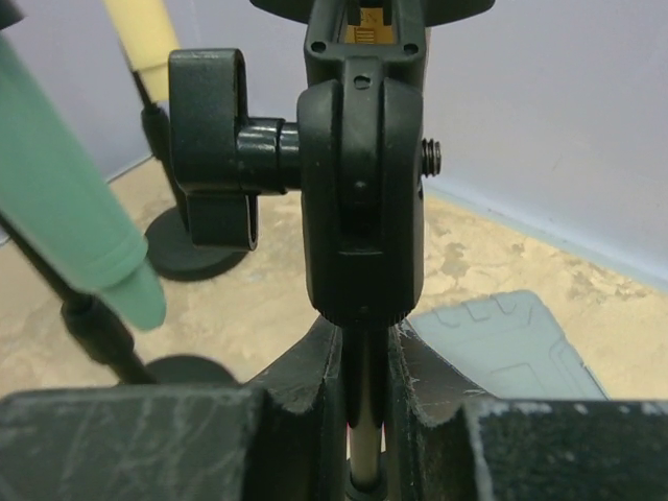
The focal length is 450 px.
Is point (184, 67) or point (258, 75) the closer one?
point (184, 67)

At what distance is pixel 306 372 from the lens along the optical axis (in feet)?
0.28

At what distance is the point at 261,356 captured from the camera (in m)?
0.38

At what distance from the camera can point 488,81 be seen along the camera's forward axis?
0.43 metres

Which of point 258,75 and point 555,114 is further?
point 258,75

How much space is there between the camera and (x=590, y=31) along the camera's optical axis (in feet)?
1.15

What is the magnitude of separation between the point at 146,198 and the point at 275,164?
1.604 ft

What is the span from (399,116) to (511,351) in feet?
0.95

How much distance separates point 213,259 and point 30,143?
304 mm

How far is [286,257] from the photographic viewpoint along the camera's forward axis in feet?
1.51

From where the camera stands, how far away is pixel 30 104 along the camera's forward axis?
14.3 cm

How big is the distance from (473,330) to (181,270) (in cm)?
27.3

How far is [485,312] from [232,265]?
0.807 ft

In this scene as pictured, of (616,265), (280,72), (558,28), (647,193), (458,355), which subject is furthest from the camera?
(280,72)

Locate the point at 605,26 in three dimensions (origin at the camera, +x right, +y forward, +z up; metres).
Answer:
(0.215, 0.341, 0.177)

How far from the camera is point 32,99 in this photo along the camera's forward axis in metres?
0.14

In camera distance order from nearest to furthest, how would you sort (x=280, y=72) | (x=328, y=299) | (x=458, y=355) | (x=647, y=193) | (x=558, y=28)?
1. (x=328, y=299)
2. (x=458, y=355)
3. (x=558, y=28)
4. (x=647, y=193)
5. (x=280, y=72)

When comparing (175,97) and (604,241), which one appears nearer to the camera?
(175,97)

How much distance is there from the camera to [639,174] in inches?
15.37

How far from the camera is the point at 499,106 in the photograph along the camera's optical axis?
17.26 inches

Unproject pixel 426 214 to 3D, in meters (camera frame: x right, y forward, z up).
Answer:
(0.103, 0.497, 0.040)

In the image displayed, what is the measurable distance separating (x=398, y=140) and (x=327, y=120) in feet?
0.04

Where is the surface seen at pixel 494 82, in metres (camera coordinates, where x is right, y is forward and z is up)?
(0.155, 0.427, 0.162)
